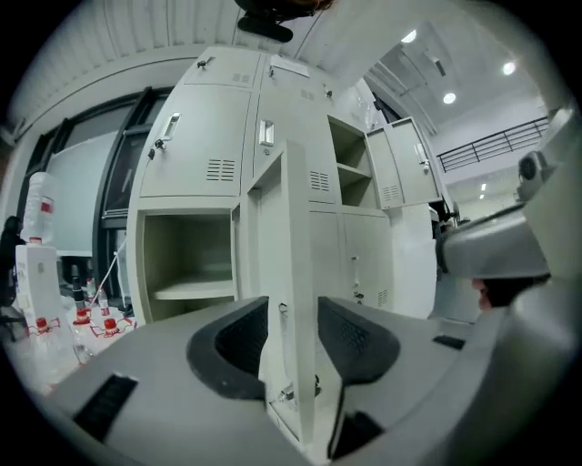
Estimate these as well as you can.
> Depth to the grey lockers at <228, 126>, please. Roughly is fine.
0.32 m
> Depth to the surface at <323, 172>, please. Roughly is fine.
0.43 m
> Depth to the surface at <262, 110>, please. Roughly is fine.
0.36 m
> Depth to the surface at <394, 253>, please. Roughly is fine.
0.56 m
